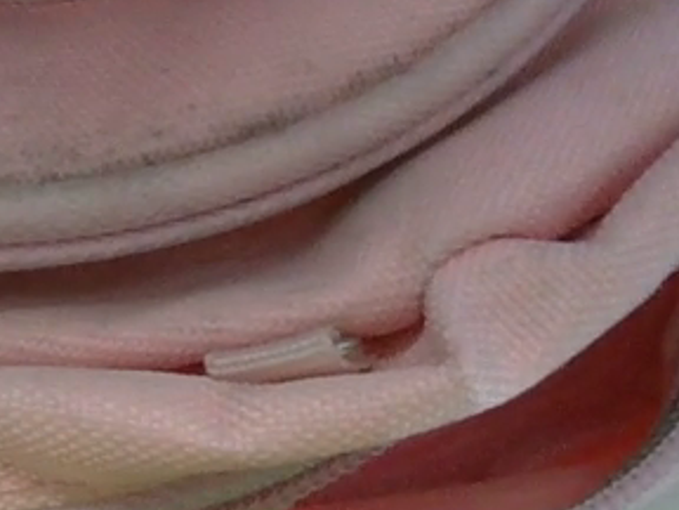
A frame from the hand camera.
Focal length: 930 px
- measured distance the surface at (x=418, y=400) to the surface at (x=229, y=298): 0.019 m
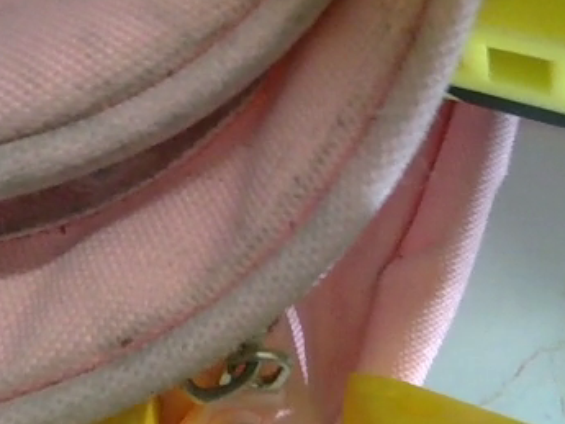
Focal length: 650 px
- measured distance the surface at (x=500, y=94) to the surface at (x=485, y=64): 0.007 m
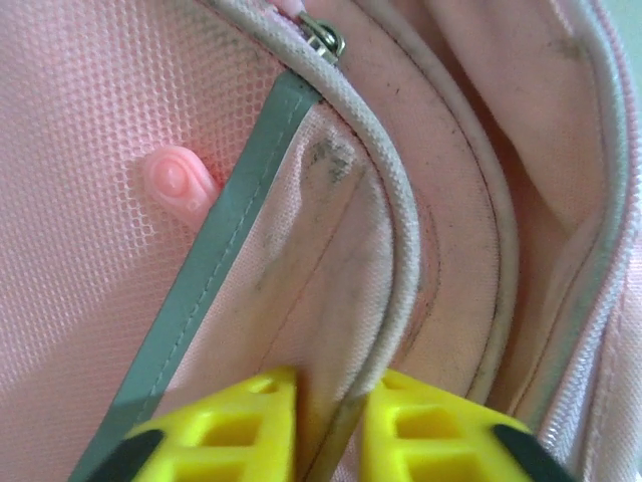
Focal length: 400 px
- measured distance the surface at (x=512, y=91) to the surface at (x=256, y=215): 0.066 m
